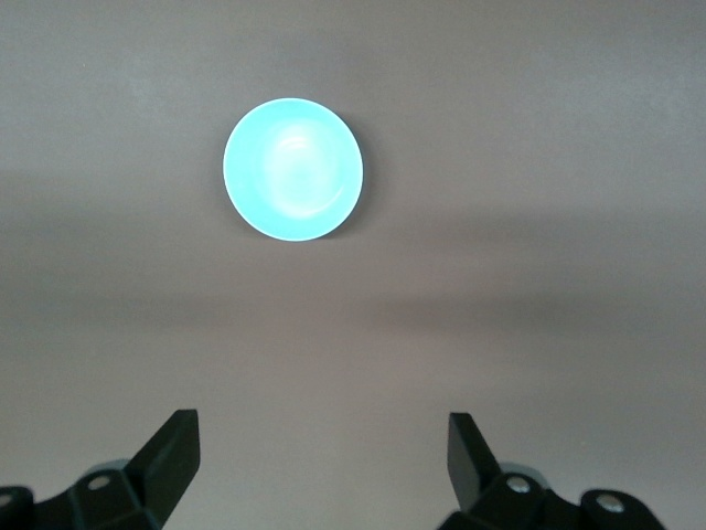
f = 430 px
The blue bowl at (292, 162) has a width of 120 mm.
